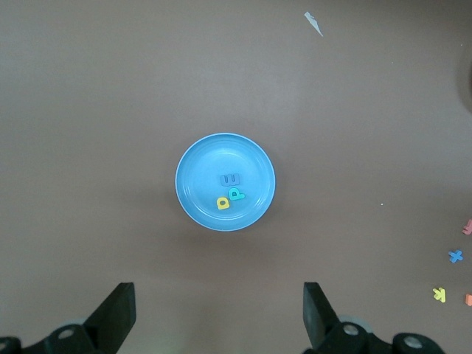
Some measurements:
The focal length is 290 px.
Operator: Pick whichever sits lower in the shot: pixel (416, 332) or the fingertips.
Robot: pixel (416, 332)
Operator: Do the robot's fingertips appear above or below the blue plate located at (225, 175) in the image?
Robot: below
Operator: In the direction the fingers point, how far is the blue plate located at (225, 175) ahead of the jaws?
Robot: 42.6 cm
